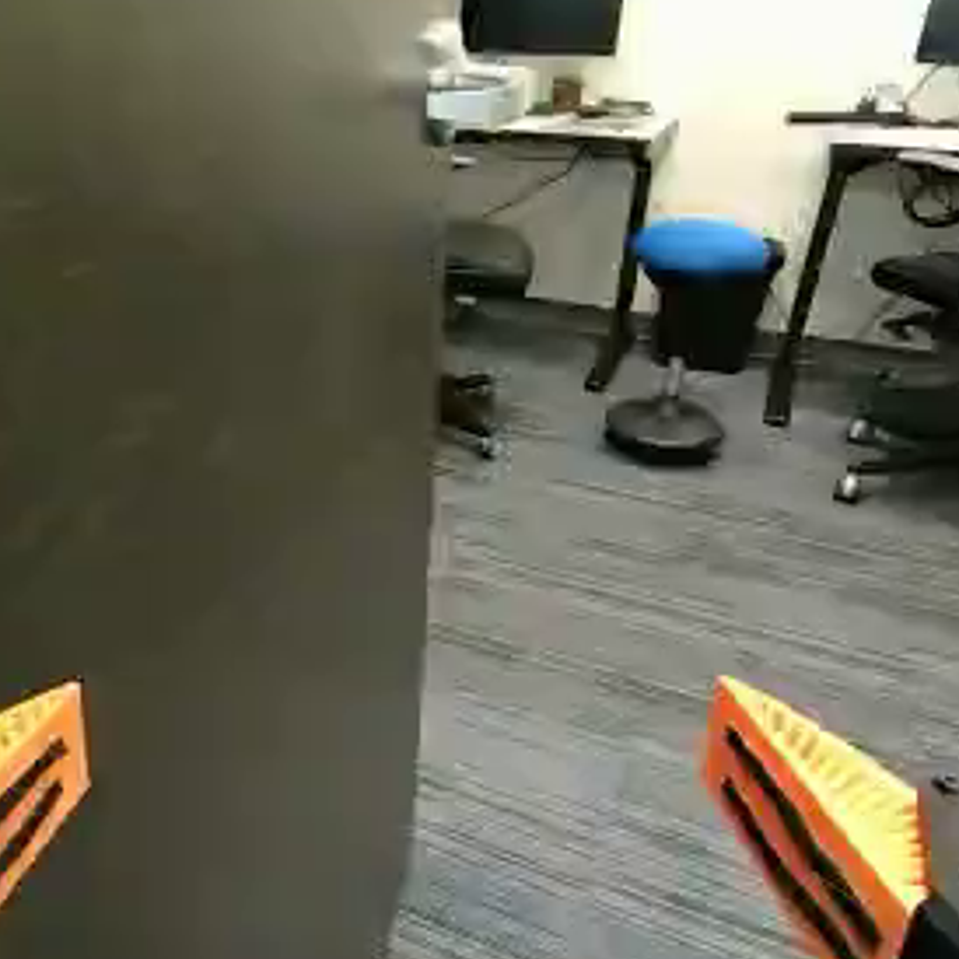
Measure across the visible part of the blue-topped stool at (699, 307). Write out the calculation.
Physical span: about 60.6 cm
Opposite edges: (675, 462), (713, 220)
Span in pixels = sqrt((713 - 675)^2 + (462 - 220)^2) = 245 px
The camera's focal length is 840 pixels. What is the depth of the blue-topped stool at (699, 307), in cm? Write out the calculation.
Depth = focal length * physical span / span in pixels = 840 * 60.6 / 245 = 207.8 cm
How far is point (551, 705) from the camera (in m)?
1.483
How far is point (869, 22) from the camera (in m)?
2.371
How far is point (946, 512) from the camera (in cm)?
205.4
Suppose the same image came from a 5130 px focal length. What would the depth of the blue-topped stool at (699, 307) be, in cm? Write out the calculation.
Depth = focal length * physical span / span in pixels = 5130 * 60.6 / 245 = 1268.9 cm
